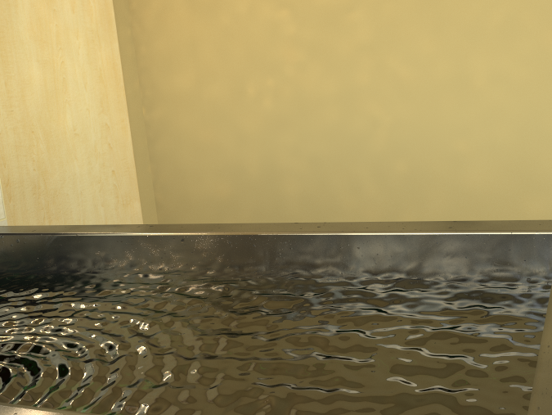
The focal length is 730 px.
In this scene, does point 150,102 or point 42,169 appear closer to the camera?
point 42,169

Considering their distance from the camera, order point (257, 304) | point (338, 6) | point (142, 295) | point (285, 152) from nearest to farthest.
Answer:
1. point (257, 304)
2. point (142, 295)
3. point (338, 6)
4. point (285, 152)

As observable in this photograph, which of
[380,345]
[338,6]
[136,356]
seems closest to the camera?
[380,345]

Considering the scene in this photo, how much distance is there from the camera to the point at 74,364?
1.38m

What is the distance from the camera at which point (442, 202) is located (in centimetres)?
402

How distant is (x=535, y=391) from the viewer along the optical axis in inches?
33.4

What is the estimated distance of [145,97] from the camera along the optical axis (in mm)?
4645

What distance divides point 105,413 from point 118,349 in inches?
10.0

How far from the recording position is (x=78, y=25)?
13.4 ft

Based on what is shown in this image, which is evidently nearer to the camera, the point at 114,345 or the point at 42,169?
the point at 114,345

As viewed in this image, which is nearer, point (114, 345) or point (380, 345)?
point (380, 345)

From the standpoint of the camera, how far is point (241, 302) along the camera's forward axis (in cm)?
163

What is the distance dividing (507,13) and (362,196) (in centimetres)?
128

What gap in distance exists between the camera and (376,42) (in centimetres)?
396

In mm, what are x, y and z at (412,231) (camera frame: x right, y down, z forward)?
(305, 52, 1625)

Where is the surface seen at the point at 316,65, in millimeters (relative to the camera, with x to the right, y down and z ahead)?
(236, -814, 4129)

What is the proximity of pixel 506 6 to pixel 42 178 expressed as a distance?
257 cm

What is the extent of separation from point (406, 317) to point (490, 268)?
0.26m

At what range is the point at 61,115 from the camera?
3966 mm

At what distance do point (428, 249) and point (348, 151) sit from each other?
2586 mm

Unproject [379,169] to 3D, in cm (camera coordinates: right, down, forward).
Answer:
(59, -21, 412)

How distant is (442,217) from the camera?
4.04 meters

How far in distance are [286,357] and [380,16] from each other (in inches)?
117
